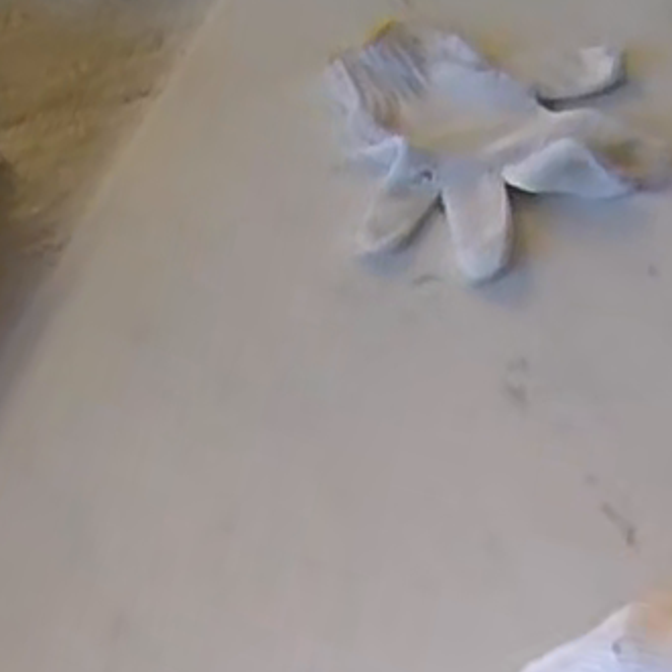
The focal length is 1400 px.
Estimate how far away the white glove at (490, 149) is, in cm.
72.3
